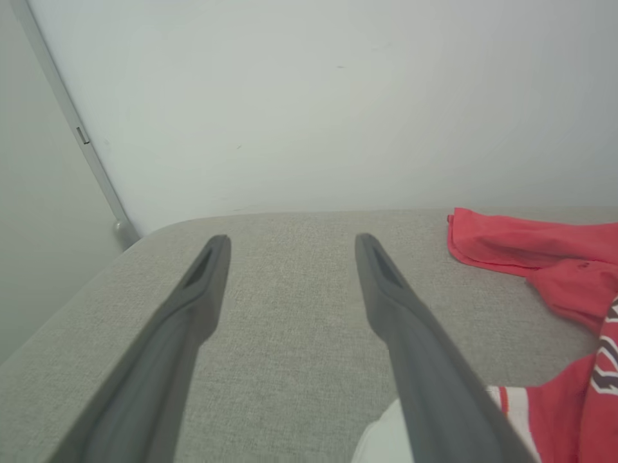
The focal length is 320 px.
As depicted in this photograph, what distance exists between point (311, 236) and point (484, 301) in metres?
0.189

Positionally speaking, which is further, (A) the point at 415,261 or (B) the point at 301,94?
(B) the point at 301,94

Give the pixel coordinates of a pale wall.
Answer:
(345, 96)

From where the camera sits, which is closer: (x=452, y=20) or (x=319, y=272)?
(x=319, y=272)

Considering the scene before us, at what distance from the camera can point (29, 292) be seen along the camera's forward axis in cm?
53.3

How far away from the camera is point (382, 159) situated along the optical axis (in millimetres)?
562

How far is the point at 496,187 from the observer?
0.546m

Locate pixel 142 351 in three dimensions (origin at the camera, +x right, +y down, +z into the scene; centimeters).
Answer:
(-3.5, 2.5, 6.5)

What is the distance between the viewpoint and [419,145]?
1.758ft

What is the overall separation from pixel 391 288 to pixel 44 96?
29.65 inches

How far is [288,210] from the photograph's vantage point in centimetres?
66.0

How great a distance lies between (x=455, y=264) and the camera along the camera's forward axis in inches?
11.36

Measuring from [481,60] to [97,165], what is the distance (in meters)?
0.768

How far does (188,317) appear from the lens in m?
0.075

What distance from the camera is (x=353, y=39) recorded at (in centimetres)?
47.0

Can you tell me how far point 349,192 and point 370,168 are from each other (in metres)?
0.064

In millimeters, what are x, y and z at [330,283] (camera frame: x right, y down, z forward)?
(20, 47, 289)

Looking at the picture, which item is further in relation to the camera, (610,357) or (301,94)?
(301,94)
